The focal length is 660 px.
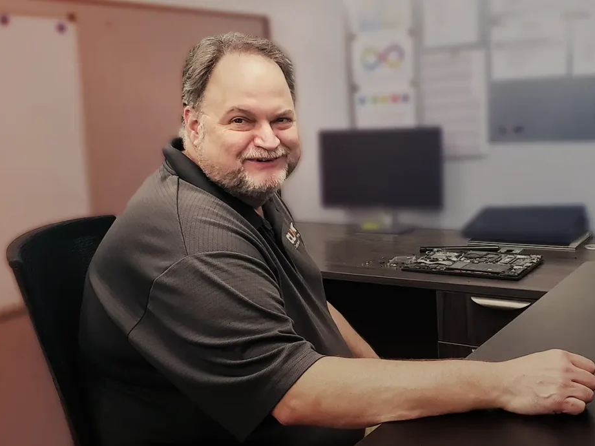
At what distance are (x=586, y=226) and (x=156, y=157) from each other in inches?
58.3

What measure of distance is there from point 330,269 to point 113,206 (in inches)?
29.2

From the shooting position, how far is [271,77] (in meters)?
1.26

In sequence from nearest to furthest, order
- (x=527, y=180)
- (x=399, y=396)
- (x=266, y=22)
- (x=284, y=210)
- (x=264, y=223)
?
(x=399, y=396), (x=264, y=223), (x=284, y=210), (x=527, y=180), (x=266, y=22)

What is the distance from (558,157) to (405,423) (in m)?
1.61

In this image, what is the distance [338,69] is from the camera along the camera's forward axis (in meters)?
2.69

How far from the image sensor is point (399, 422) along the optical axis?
3.14ft

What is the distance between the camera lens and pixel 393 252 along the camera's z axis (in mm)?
2206

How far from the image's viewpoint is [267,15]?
2805mm

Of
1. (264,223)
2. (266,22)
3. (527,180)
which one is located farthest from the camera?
(266,22)

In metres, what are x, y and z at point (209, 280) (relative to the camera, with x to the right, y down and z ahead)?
(-0.14, 0.09, 1.04)

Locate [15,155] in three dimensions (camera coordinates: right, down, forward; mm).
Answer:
(-768, -183, 1793)

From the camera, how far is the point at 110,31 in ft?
6.86

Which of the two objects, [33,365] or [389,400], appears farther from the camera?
[33,365]

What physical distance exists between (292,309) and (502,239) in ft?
3.89

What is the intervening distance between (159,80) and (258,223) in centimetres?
119

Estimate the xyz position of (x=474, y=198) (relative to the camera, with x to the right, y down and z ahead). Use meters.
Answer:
(0.65, -0.09, 2.47)

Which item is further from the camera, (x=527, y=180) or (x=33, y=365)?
(x=527, y=180)

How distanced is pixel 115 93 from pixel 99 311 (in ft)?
3.68

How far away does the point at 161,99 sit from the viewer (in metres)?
2.31

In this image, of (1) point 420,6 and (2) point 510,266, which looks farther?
(1) point 420,6

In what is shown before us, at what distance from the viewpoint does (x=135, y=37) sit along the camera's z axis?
2.20 m

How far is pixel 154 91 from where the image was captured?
2278mm
